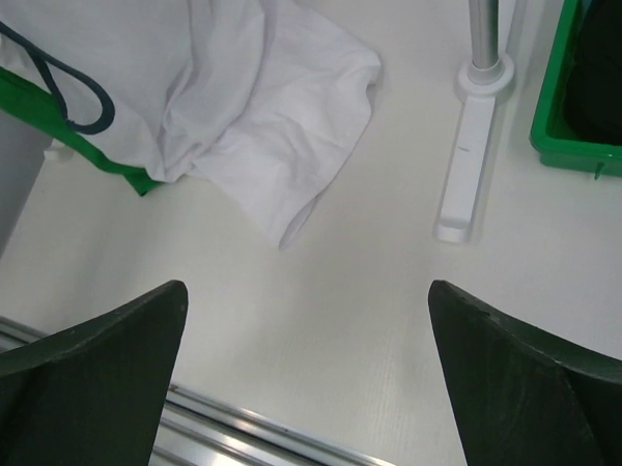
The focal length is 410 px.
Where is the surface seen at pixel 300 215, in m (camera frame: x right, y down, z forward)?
(-0.012, -0.020, 0.473)

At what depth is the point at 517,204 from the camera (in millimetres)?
392

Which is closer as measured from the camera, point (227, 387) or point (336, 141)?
point (227, 387)

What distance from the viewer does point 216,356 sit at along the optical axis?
455 mm

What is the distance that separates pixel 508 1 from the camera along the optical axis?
0.446 metres

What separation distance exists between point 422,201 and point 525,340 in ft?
1.144

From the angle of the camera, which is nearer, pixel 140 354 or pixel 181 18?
pixel 140 354

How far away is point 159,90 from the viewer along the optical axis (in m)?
0.543

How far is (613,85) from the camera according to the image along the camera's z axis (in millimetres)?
322

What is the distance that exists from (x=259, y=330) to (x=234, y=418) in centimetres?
9.4

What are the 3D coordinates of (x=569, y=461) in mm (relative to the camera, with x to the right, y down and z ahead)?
(45, 40, 70)

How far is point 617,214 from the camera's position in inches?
14.14

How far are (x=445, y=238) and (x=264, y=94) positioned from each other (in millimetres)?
314

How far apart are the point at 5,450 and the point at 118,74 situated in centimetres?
53.8

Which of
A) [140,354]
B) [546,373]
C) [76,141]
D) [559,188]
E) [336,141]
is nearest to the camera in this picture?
[546,373]

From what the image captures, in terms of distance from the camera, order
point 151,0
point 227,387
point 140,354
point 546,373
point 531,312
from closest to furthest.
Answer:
point 546,373, point 140,354, point 531,312, point 227,387, point 151,0

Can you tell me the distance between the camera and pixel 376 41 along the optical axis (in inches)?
20.15

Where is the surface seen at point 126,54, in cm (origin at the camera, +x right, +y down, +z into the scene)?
(-23.1, -22.5, 51.0)

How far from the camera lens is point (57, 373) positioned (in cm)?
7.4

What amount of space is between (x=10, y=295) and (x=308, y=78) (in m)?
0.540

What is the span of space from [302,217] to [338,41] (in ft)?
0.811

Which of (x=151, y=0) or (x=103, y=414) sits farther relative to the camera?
(x=151, y=0)

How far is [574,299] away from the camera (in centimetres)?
35.0
